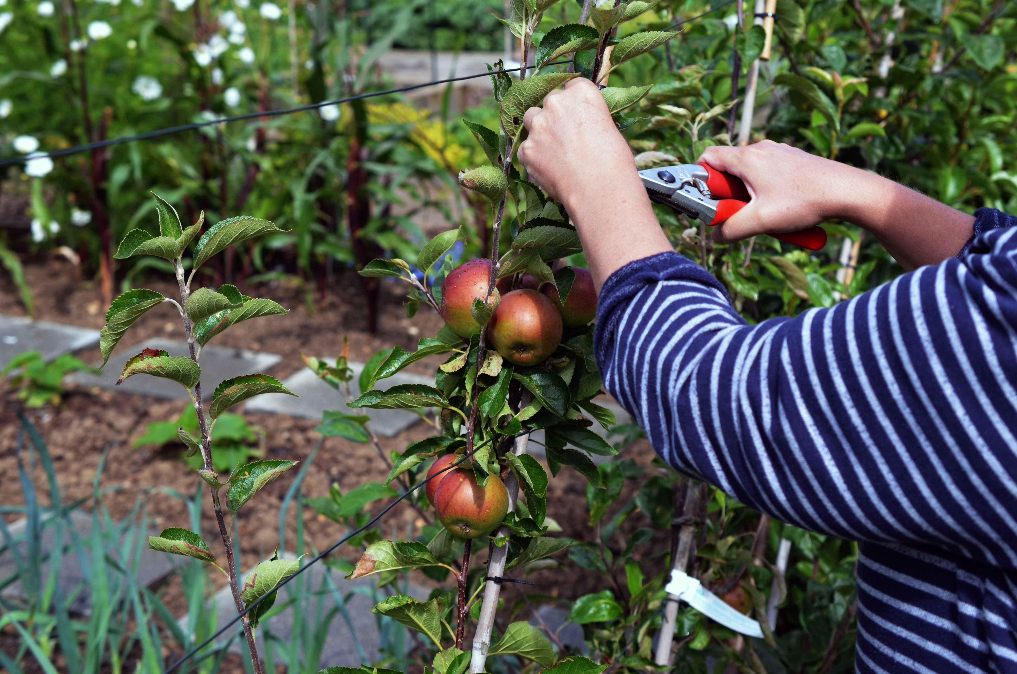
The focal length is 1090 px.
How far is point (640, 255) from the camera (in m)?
0.876
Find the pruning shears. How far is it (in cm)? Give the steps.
Pixel: (712, 197)
Endpoints: (639, 172), (824, 241)
Span in pixels = sqrt((824 - 639)^2 + (241 - 172)^2) = 197 px
Real span: about 18.5 cm
Depth = focal length * real span / span in pixels = 1090 * 18.5 / 197 = 102.4 cm
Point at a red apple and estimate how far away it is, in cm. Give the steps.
Pixel: (464, 295)
Endpoints: (455, 332), (474, 260)
Span in pixels = sqrt((474 - 455)^2 + (332 - 260)^2) = 74 px
Real span: about 7.0 cm
Depth = focal length * real span / span in pixels = 1090 * 7.0 / 74 = 103.1 cm
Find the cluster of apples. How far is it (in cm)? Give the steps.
Pixel: (517, 311)
Endpoints: (441, 300), (592, 319)
Span in pixels = sqrt((592 - 441)^2 + (319 - 300)^2) = 152 px
Real span: about 14.1 cm
Depth = focal length * real span / span in pixels = 1090 * 14.1 / 152 = 101.1 cm
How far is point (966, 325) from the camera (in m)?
0.778
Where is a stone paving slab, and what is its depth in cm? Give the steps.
Pixel: (338, 626)
Endpoints: (181, 618), (425, 598)
Span in pixels = sqrt((425 - 181)^2 + (618 - 598)^2) = 245 px
Real span: about 41.2 cm
Depth = focal length * real span / span in pixels = 1090 * 41.2 / 245 = 183.3 cm
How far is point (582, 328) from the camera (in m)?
1.076
